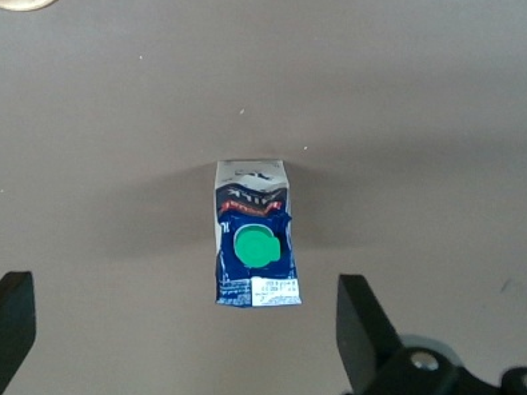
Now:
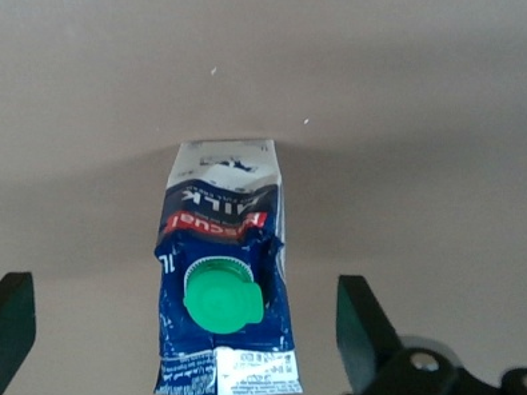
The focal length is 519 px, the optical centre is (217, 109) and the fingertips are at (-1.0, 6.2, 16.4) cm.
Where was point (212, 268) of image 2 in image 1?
[250, 230]
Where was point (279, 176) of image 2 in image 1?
[287, 183]
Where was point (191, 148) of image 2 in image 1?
[226, 165]
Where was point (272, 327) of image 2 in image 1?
[285, 264]
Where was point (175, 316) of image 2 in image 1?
[229, 257]
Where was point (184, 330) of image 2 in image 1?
[234, 265]
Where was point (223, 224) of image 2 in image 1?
[255, 208]
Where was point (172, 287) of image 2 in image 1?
[227, 241]
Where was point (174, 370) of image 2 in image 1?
[227, 288]
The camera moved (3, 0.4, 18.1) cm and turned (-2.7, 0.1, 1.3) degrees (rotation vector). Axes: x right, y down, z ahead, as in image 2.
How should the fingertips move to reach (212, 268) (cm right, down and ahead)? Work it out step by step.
Match in image 1: (250, 230)
Lens distortion: small
With the camera's turn undone = (250, 230) rotated by (2.7, -0.1, -1.3) degrees = (251, 204)
Shift in y = 204 - 268 = -64 px
Pixels from centre = 204 - 109 = 95 px
Depth = (focal length * move down - pixels from centre * move ahead) / shift = (519 * 0.4 - 95 * 18.1) / (-64) = (207.6 - 1719.5) / (-64) = -1511.9 / (-64) = 23.6 cm
Right of the camera = (x - centre x) * depth / focal length = (212 - 217) * 23.6 / 519 = -0.2 cm
Down from the camera = (y - centre y) * depth / focal length = (268 - 109) * 23.6 / 519 = 7.2 cm
From the fingertips = (right, down, depth) - fingertips = (-0.2, 7.2, 23.6) - (-1.0, 6.2, 16.4) = (0.8, 1.0, 7.2) cm
Between the fingers? no
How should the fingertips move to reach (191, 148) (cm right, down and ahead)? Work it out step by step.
Match in image 1: (226, 165)
Lens distortion: small
With the camera's turn undone = (226, 165) rotated by (2.7, -0.1, -1.3) degrees = (226, 140)
Shift in x = 226 - 191 = 35 px
Pixels from centre = 226 - 217 = 9 px
Depth = (focal length * move right - pixels from centre * move ahead) / shift = (519 * 3 - 9 * 18.1) / 35 = (1557 - 162.9) / 35 = 1394.1 / 35 = 39.8 cm
Right of the camera = (x - centre x) * depth / focal length = (191 - 217) * 39.8 / 519 = -2.0 cm
Down from the camera = (y - centre y) * depth / focal length = (148 - 109) * 39.8 / 519 = 3.0 cm
From the fingertips = (right, down, depth) - fingertips = (-2.0, 3.0, 39.8) - (-1.0, 6.2, 16.4) = (-1.0, -3.2, 23.4) cm
Between the fingers? no
